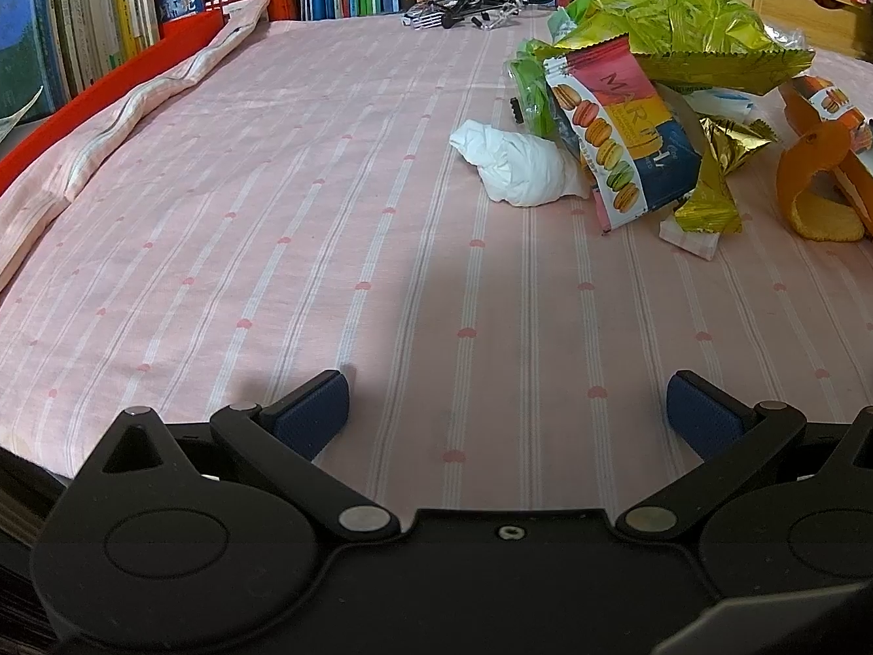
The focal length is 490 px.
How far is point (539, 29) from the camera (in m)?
0.482
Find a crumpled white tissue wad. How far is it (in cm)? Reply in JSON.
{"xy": [517, 165], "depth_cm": 22.4}
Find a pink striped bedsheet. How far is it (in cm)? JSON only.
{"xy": [266, 214], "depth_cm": 22.9}
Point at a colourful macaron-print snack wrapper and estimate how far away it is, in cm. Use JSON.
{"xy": [619, 142], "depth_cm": 20.2}
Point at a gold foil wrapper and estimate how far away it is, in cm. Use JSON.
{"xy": [711, 175], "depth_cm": 20.4}
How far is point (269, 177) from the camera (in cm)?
25.6
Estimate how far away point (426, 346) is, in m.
0.172
